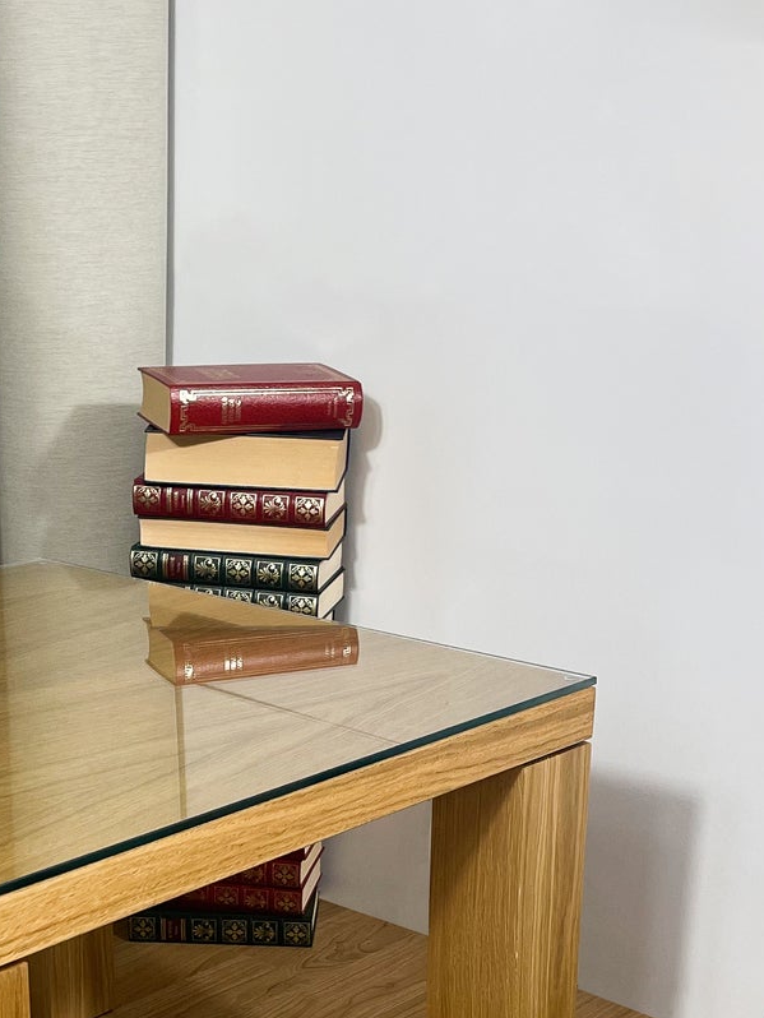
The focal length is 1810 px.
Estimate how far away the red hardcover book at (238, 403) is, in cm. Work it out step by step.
Edge pixels: (142, 400), (363, 396)
Real span ≈ 22.2 cm
Apparent span = √((363 − 142)² + (400 − 396)²) = 221 px
Distance from the camera = focal length × real span / apparent span = 1810 × 22.2 / 221 = 181.8 cm
